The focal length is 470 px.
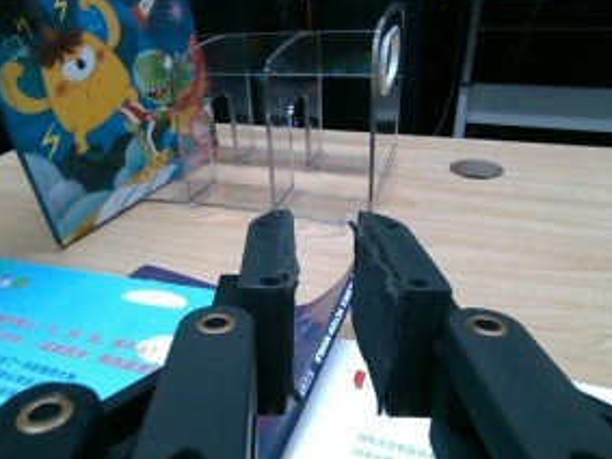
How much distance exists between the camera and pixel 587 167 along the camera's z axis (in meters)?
0.46

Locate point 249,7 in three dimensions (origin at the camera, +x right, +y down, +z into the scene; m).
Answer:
(-0.181, -0.706, 1.496)

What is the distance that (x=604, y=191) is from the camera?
409 mm

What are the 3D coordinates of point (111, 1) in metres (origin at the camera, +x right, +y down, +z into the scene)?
(-0.159, -0.186, 0.376)

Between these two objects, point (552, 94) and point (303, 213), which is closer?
point (303, 213)

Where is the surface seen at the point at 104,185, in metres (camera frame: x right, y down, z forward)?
(-0.170, -0.037, 0.389)

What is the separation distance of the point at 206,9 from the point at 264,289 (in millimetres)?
1657

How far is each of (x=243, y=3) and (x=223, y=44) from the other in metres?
1.18

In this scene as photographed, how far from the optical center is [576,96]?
1.68 m

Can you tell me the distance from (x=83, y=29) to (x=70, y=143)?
8.9cm

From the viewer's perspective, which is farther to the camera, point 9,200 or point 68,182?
point 9,200

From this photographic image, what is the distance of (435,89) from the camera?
1813mm

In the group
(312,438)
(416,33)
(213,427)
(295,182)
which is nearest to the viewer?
(213,427)

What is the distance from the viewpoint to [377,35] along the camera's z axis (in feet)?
1.07

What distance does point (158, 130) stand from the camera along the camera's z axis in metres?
0.44

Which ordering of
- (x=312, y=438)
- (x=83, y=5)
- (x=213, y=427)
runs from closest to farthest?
1. (x=213, y=427)
2. (x=312, y=438)
3. (x=83, y=5)

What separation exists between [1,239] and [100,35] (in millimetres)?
188

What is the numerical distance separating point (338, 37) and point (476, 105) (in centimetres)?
151.9

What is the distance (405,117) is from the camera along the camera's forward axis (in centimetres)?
170.9

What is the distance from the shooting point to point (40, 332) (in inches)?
10.04

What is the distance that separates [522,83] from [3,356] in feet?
6.26

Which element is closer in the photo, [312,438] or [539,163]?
[312,438]

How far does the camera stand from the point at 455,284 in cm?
30.5
